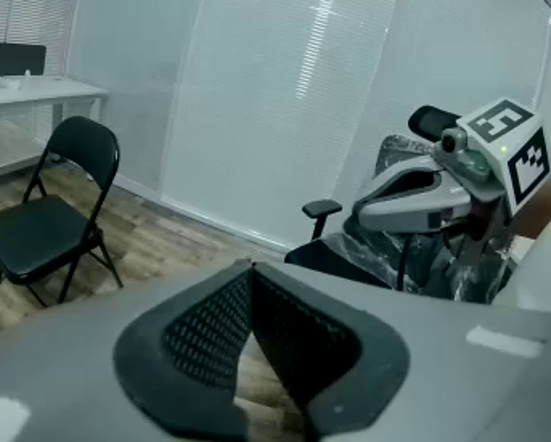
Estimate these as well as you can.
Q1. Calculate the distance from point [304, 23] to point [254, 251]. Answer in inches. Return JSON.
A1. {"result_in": 59.0}

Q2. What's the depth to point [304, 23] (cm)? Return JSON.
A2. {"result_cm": 105.9}

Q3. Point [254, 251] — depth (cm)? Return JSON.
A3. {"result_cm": 171.0}

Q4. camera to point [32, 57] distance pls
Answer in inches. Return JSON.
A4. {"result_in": 37.1}

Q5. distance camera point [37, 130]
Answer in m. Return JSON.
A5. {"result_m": 1.364}

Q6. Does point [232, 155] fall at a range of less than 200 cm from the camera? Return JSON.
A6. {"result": true}

